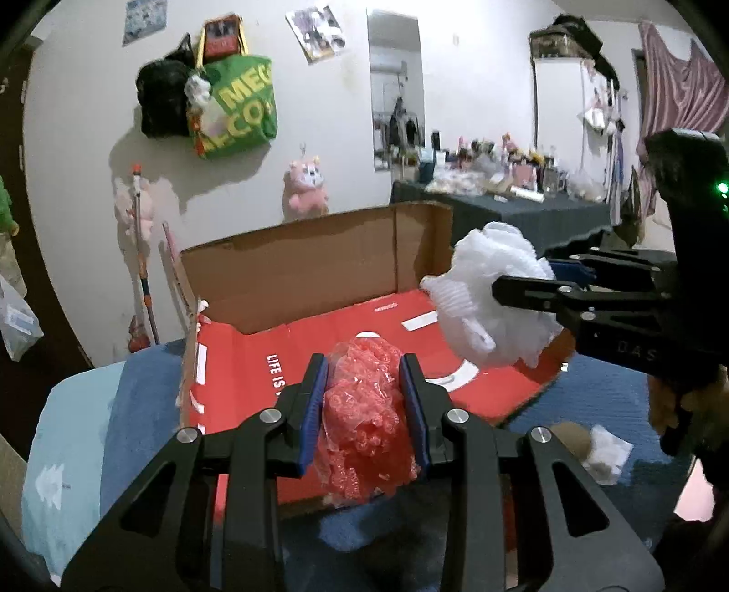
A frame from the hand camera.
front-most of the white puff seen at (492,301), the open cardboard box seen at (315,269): white puff
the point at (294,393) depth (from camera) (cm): 8.7
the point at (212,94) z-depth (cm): 67.8
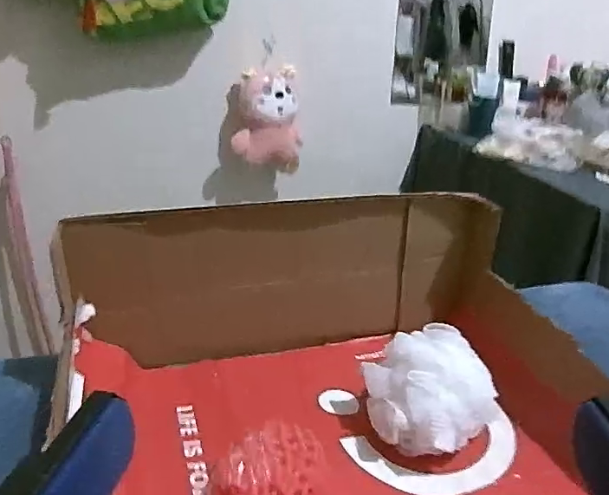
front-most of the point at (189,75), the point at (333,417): point at (333,417)
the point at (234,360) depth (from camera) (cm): 45.1
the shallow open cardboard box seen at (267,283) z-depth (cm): 43.7
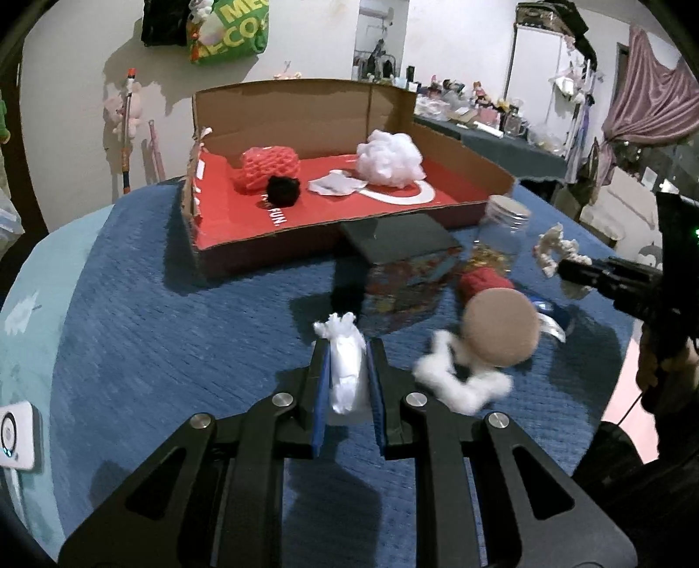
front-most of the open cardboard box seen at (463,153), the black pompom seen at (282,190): black pompom
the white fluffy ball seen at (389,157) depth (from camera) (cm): 31.7
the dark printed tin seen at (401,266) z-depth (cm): 13.8
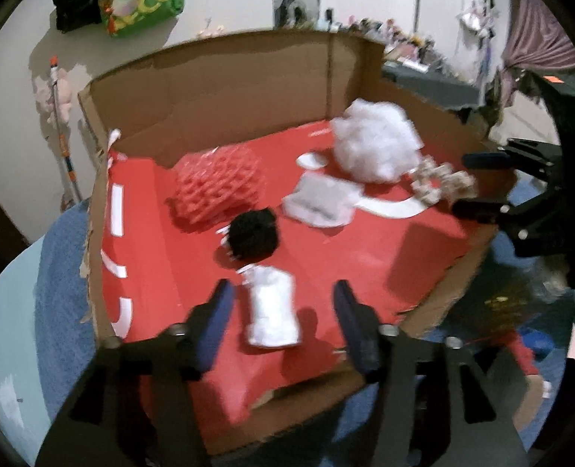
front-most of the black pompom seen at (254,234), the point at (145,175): black pompom seen at (254,234)
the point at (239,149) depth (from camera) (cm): 17.0
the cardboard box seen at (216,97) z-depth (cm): 20.7
